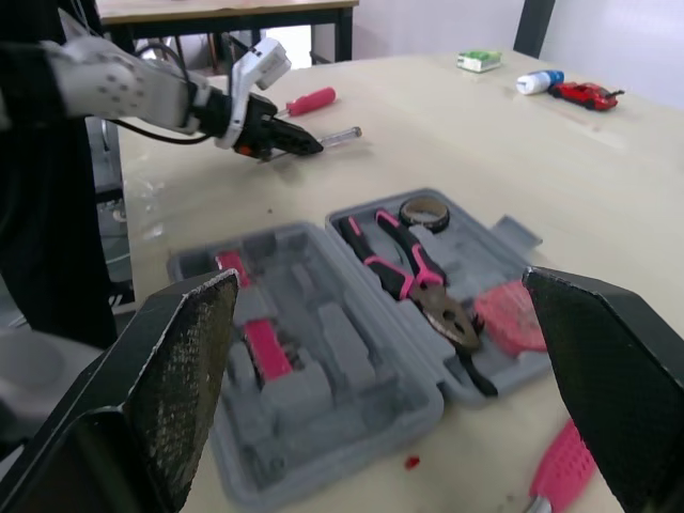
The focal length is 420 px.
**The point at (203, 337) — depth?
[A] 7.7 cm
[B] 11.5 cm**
[A]

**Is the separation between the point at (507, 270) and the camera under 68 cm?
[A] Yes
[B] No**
[A]

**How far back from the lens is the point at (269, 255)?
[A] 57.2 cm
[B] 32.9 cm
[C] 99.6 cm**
[B]

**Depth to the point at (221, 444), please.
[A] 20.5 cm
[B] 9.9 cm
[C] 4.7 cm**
[A]

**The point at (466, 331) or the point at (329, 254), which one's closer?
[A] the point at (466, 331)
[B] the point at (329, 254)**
[A]

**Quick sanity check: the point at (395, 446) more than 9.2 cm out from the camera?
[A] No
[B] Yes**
[B]

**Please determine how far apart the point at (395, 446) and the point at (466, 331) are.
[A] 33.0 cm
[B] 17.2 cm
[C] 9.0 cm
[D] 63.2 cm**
[C]

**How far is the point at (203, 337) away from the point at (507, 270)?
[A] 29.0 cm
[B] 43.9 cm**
[A]

